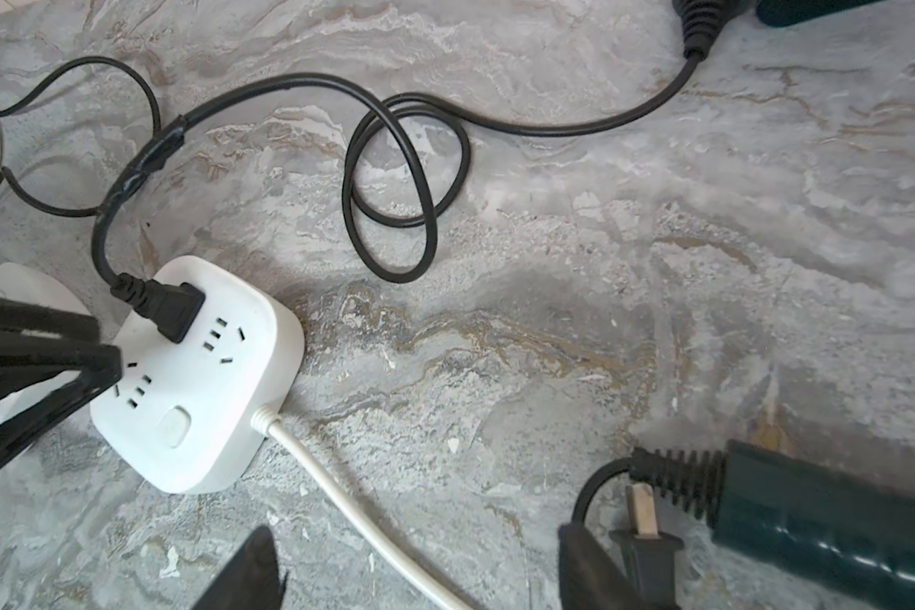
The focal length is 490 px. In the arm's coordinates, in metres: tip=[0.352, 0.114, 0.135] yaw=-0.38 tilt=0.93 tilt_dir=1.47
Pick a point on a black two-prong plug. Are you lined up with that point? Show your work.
Black two-prong plug: pixel (647, 547)
Going straight down, the gripper lands at: (525, 530)
Offset right in the image ~ 0.045 m
Offset up in the image ~ -0.004 m
Image right, in the arm's axes = (cos(yaw), sin(yaw)) = (cos(-0.38), sin(-0.38)) = (0.929, -0.371)
Image up, in the arm's axes = (-sin(yaw), cos(yaw)) = (0.371, 0.929)
Move = offset right * image right + offset up * image up = 0.045 * (0.929, -0.371) + (-0.004) * (0.371, 0.929) = (0.040, -0.020) m
Target = tip + move = (0.352, 0.114) + (0.040, -0.020) = (0.392, 0.094) m
Distance to move = sqrt(0.040**2 + (-0.020)**2) = 0.045 m
Lined up (within 0.02 m)? 0.045 >= 0.02, so no
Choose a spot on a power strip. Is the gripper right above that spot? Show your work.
Power strip: pixel (173, 416)
Going straight down, the gripper lands at: (525, 530)
Offset right in the image ~ -0.163 m
Offset up in the image ~ 0.044 m
Image right, in the arm's axes = (cos(yaw), sin(yaw)) = (cos(-0.38), sin(-0.38)) = (0.929, -0.371)
Image up, in the arm's axes = (-sin(yaw), cos(yaw)) = (0.371, 0.929)
Move = offset right * image right + offset up * image up = -0.163 * (0.929, -0.371) + 0.044 * (0.371, 0.929) = (-0.135, 0.101) m
Target = tip + move = (0.352, 0.114) + (-0.135, 0.101) = (0.217, 0.215) m
Distance to move = sqrt((-0.135)**2 + 0.101**2) = 0.169 m
Lined up (within 0.02 m)? 0.169 >= 0.02, so no
